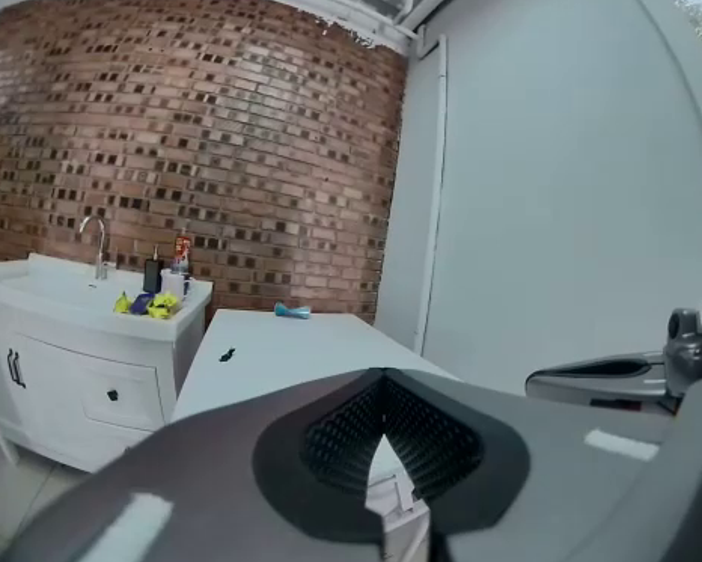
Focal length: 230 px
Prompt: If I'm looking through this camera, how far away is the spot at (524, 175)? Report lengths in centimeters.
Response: 52.5 centimeters

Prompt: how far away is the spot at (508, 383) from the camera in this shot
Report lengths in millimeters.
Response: 560 millimeters

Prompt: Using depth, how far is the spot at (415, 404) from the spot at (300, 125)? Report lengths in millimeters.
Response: 1247 millimeters

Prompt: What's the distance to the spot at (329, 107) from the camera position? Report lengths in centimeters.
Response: 101.3 centimeters

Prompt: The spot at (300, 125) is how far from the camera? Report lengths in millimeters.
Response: 981 millimeters

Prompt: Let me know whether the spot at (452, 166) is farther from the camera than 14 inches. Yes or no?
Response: yes

